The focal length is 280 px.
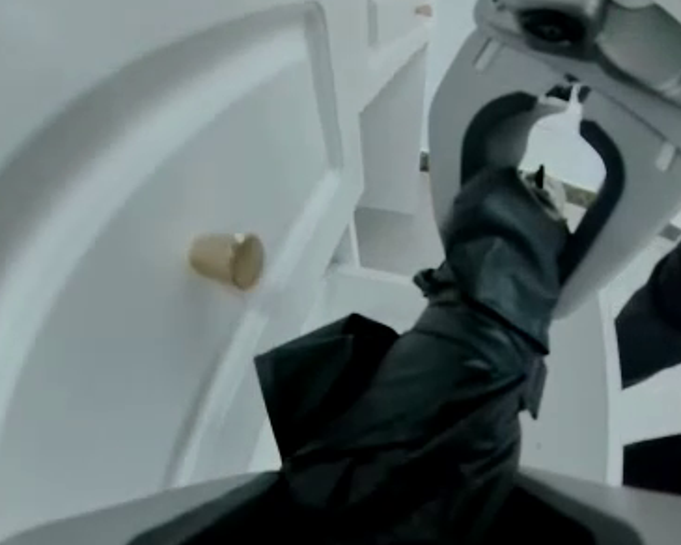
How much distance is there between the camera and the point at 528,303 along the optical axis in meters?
0.100

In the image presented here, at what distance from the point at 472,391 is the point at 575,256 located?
0.081 m

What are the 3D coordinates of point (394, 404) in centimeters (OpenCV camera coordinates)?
(2.0, 5.0, 9.8)

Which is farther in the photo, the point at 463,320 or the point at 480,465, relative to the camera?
the point at 463,320

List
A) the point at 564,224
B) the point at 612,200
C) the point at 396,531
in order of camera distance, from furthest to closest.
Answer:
the point at 564,224
the point at 612,200
the point at 396,531

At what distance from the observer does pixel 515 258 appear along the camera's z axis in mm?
107

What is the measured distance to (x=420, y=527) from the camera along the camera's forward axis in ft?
0.215

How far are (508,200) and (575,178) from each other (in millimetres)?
1374

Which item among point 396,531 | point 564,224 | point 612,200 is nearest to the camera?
point 396,531

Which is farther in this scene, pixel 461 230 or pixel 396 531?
pixel 461 230

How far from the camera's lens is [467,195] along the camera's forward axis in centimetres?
12.3

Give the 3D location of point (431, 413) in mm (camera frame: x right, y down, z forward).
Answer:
(34, 52, 94)

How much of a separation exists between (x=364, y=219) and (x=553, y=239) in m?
1.052

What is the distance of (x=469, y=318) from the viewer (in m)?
0.110

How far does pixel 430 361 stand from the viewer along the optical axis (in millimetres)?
105

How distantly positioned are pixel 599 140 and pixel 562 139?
128.3 cm

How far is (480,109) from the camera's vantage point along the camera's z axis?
0.351ft

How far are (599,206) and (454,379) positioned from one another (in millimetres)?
102

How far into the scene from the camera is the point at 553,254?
110mm

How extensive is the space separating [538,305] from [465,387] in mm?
47

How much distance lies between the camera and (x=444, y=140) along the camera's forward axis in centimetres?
12.8

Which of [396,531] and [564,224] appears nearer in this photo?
[396,531]

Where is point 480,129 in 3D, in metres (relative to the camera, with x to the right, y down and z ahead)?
(0.062, -0.068, 0.119)
